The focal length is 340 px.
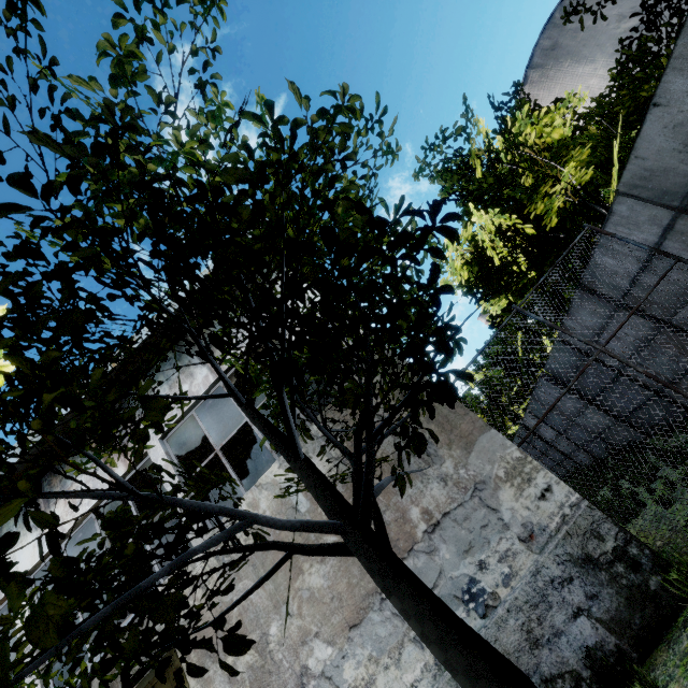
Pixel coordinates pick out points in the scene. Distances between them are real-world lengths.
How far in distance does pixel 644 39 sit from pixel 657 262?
6084 millimetres

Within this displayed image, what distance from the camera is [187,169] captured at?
304 centimetres

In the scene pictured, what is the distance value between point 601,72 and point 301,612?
87647mm

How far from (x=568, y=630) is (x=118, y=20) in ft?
25.9

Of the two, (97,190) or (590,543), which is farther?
(590,543)

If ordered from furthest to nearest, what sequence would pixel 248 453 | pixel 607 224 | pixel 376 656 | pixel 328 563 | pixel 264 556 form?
pixel 248 453, pixel 607 224, pixel 264 556, pixel 328 563, pixel 376 656

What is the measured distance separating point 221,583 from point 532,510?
14.5 ft

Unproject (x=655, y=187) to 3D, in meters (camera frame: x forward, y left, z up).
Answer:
(5.30, -4.80, 2.41)

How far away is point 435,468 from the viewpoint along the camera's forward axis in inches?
225

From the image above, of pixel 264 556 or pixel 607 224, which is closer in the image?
pixel 264 556

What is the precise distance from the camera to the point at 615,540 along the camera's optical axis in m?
4.59

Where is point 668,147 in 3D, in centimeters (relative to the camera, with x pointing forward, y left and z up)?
(479, -452, 273)

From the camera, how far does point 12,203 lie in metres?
2.03

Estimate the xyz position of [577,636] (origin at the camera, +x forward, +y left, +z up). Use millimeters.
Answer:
(4332, -2944, -3689)

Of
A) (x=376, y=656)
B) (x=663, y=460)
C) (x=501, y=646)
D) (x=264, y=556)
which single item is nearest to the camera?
(x=501, y=646)

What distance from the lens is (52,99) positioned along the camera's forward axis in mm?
2543

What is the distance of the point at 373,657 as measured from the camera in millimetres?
4941

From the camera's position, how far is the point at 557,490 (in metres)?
5.03

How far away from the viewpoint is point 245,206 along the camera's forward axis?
3443mm

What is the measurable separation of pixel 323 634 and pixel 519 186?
11.1m

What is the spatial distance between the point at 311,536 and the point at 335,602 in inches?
39.5

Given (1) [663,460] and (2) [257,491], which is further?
(1) [663,460]

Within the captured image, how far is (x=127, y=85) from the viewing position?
267 cm
